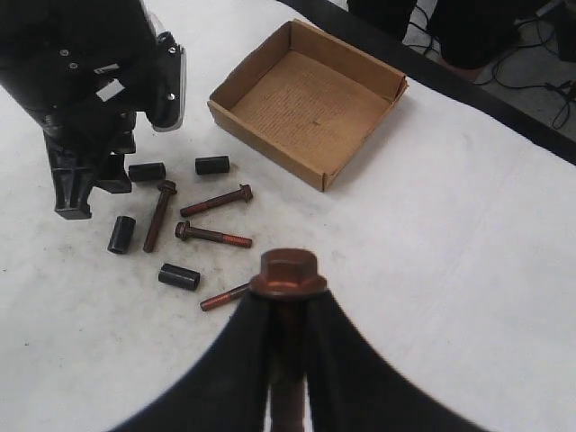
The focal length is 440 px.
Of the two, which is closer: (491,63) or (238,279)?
(238,279)

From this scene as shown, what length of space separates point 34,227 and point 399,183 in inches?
14.79

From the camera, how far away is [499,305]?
1.335 ft

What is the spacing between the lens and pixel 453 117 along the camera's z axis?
1.629 feet

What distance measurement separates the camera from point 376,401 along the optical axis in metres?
0.067

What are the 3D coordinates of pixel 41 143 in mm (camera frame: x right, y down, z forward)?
(-275, -58, 494)

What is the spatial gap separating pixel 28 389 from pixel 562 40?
1668 millimetres

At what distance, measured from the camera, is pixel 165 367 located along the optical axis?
38.7 centimetres

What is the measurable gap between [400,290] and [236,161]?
215 mm

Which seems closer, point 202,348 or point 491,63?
point 202,348

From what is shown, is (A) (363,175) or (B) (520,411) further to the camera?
(A) (363,175)

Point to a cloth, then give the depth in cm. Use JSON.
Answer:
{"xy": [405, 234], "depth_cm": 43.9}

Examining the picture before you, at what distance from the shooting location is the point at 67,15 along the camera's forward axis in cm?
26.2

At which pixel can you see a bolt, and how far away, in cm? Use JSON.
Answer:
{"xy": [288, 273], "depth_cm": 11.0}

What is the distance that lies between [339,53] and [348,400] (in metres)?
0.485

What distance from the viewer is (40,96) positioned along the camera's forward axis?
291mm

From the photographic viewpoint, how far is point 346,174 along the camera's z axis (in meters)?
0.470

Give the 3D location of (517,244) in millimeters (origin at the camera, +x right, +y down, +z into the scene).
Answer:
(223, 48, 432)

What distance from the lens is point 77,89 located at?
11.75 inches
